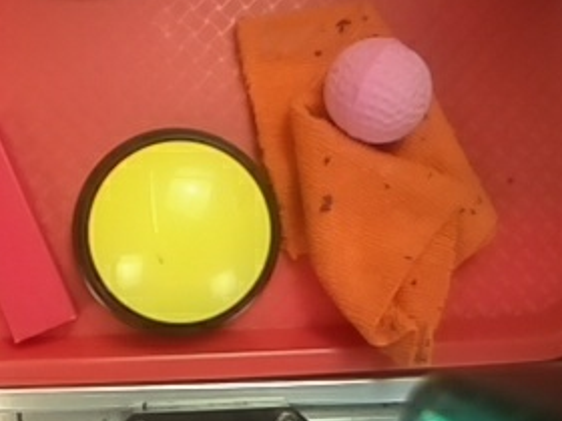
Of the pair pixel (496, 257) and pixel (17, 271), the one farther out is pixel (496, 257).
Of the pair pixel (404, 113) and pixel (432, 71), the one farther out is pixel (432, 71).
Going straight from pixel (17, 271) to pixel (432, 71) covers 8 inches.
Pixel (404, 113) lies at a distance from pixel (67, 57) of about 6 inches.
